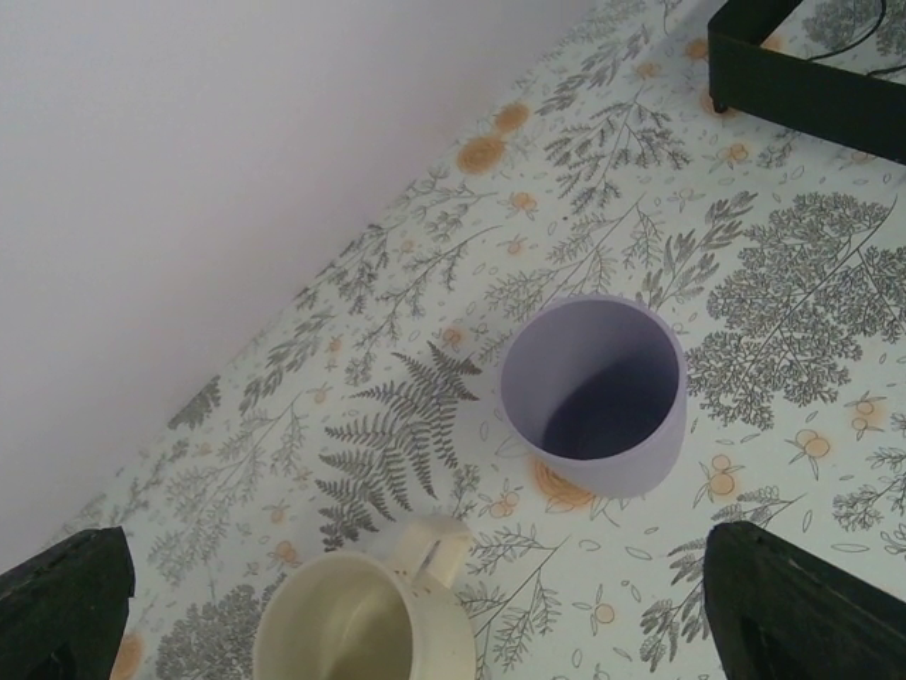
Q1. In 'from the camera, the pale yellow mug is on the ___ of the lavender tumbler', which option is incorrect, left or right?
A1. right

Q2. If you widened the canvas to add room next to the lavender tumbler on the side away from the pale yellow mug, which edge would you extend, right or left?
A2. right

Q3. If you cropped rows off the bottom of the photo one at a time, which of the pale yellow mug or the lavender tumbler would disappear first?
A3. the pale yellow mug

